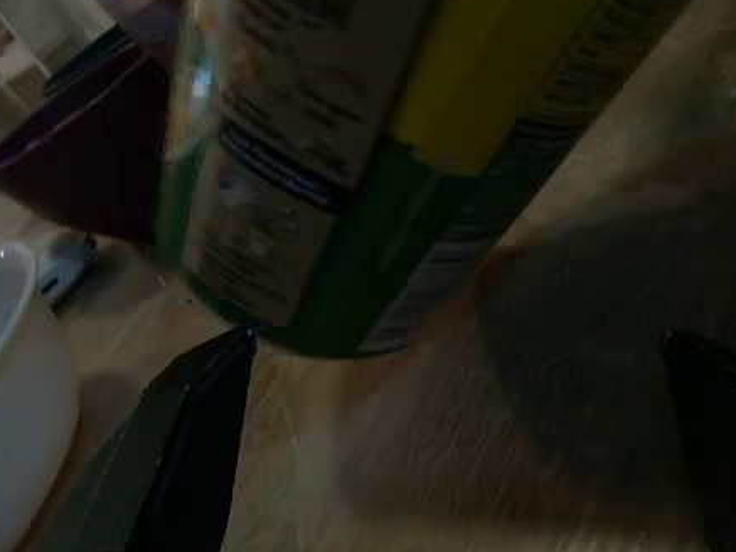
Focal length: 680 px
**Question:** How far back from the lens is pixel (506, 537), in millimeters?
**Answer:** 121 millimeters

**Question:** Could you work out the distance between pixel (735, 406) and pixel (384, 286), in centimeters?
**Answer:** 5.7 centimeters

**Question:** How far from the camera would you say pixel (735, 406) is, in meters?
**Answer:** 0.082 meters

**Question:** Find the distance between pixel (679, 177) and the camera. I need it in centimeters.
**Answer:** 16.3 centimeters

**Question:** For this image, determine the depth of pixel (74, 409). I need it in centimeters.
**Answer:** 21.4 centimeters

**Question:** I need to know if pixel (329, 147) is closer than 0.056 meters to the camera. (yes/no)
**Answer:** No

